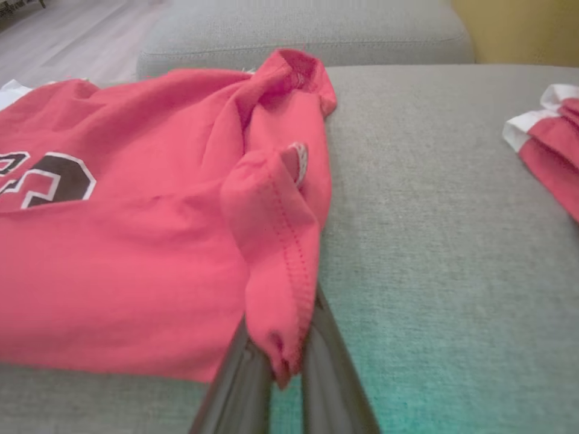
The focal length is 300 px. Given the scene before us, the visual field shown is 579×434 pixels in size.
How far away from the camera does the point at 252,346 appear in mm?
67

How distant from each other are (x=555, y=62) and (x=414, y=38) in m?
0.188

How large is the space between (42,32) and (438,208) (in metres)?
2.589

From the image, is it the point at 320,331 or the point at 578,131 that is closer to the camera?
the point at 320,331

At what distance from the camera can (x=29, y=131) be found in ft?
0.699

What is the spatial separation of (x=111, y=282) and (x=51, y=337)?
2.9cm

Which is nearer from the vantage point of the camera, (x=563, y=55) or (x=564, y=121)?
(x=564, y=121)

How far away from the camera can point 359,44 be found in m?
0.454

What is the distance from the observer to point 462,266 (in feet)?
0.434

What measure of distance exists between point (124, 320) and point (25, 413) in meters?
0.053

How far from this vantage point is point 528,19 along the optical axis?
403mm

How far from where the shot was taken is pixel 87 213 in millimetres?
140

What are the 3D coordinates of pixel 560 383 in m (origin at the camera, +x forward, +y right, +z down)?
(0.101, 0.099, 0.060)

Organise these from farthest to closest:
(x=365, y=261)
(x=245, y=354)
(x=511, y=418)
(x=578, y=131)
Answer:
(x=578, y=131)
(x=365, y=261)
(x=511, y=418)
(x=245, y=354)

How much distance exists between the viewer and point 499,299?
0.122m

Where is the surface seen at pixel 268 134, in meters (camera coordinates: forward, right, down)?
(0.177, -0.012, -0.048)

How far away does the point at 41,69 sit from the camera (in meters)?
1.394

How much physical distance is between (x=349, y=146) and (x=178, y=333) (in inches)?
5.76

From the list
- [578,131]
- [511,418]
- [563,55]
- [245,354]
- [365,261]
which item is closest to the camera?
[245,354]

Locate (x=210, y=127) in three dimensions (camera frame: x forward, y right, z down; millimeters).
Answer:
(192, -50, -57)

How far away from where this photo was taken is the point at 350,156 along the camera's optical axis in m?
0.185

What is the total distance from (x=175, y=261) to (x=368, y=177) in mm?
113

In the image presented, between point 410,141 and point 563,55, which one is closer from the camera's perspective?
point 410,141
